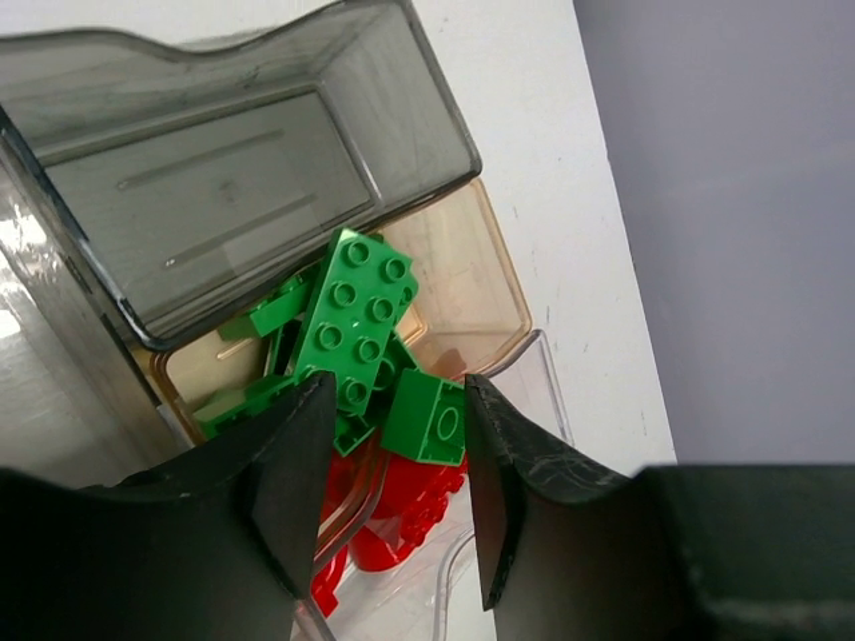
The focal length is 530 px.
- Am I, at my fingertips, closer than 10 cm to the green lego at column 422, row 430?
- yes
